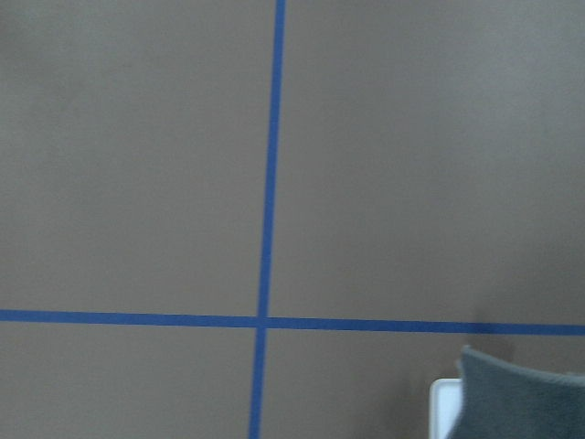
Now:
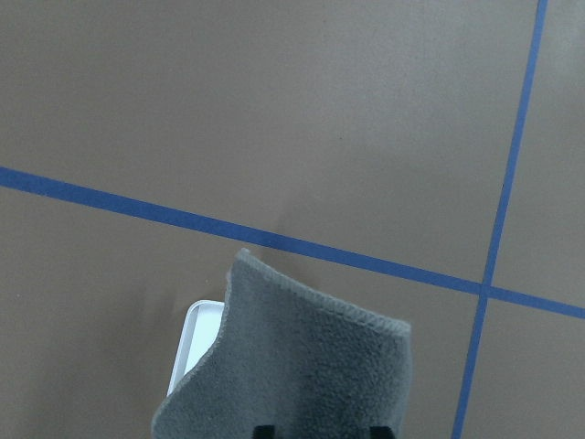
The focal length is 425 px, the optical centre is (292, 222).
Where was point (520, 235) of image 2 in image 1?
out of view
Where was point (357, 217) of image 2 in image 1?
[537, 296]
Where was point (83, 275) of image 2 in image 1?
[365, 374]
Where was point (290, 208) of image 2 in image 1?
[484, 302]
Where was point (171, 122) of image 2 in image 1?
[392, 265]
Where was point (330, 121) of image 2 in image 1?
[496, 233]
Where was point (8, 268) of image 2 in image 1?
[324, 377]
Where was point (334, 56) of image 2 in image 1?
[486, 188]
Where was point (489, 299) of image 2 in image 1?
out of view
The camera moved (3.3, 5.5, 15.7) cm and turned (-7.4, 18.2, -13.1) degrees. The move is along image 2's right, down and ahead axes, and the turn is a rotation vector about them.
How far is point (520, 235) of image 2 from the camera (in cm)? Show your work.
Match in image 1: out of view, so can't triangulate
Estimated depth: about 37.1 cm
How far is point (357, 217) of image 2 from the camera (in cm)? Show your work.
Match in image 1: (537, 296)
Lens distortion: small
Corrected for the turn = (537, 296) rotated by (7.4, -18.2, 13.1) degrees = (365, 268)
Parallax in y = 268 - 217 = 51 px
Pixels from centre = 268 - 222 = 46 px
Depth = (focal length * move down - pixels from centre * move ahead) / parallax = (425 * 5.5 - 46 * 15.7) / 51 = (2337.5 - 722.2) / 51 = 1615.3 / 51 = 31.7 cm
